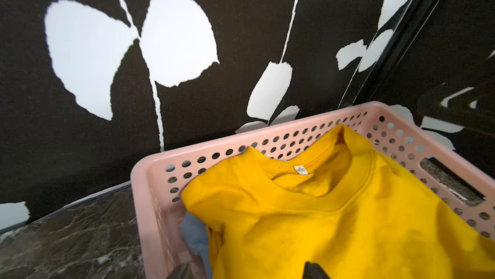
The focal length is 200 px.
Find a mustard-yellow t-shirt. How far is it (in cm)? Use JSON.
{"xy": [337, 247], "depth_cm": 17.5}
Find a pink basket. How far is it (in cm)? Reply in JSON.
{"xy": [151, 170], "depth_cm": 17.3}
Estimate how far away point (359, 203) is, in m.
0.20
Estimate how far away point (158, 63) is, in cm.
20.3
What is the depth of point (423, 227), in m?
0.20
